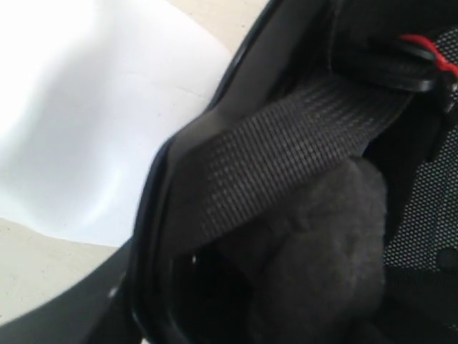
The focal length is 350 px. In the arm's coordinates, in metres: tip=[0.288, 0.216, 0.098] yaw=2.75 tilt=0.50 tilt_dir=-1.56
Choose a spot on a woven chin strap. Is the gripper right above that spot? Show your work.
Woven chin strap: pixel (286, 142)
Spot straight below the gripper: (226, 250)
Error right in the picture ~ 0.022 m
Error up in the picture ~ 0.031 m
Picture right, in the arm's axes = (cos(yaw), sin(yaw)) = (cos(2.75), sin(2.75)) = (-0.924, 0.382)
Picture up, in the arm's axes = (-sin(yaw), cos(yaw)) = (-0.382, -0.924)
Move = error right * picture right + error up * picture up = 0.022 * (-0.924, 0.382) + 0.031 * (-0.382, -0.924) = (-0.032, -0.020) m
Target = tip + move = (0.288, 0.216) + (-0.032, -0.020) = (0.256, 0.196) m
Distance to move = sqrt((-0.032)**2 + (-0.020)**2) = 0.038 m
Lined up (within 0.02 m)? 0.038 >= 0.02, so no
